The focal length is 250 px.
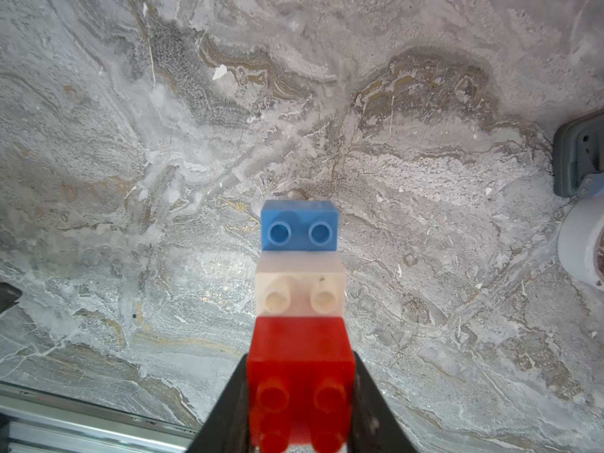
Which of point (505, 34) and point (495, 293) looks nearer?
point (505, 34)

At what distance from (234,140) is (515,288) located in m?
0.29

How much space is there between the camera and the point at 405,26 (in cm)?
18.4

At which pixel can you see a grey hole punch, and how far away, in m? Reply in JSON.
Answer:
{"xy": [600, 141], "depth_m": 0.200}

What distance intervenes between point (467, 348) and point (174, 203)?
317 mm

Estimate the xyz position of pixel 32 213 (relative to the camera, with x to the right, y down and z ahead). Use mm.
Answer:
(-223, -10, 208)

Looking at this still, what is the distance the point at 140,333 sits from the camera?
0.24 m

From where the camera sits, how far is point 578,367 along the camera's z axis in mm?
281

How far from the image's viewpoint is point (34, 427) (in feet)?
0.88

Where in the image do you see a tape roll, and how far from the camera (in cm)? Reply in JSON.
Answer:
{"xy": [581, 243], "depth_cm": 21.8}

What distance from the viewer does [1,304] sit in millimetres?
159

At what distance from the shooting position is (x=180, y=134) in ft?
0.65

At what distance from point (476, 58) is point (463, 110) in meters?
0.03

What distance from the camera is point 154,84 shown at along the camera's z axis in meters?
0.19

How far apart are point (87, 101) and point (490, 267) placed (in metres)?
0.37

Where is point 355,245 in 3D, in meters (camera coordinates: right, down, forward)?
(0.047, 0.016, 0.229)

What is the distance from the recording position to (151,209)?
21.2 cm

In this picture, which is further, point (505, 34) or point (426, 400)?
point (426, 400)

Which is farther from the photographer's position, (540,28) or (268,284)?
(540,28)
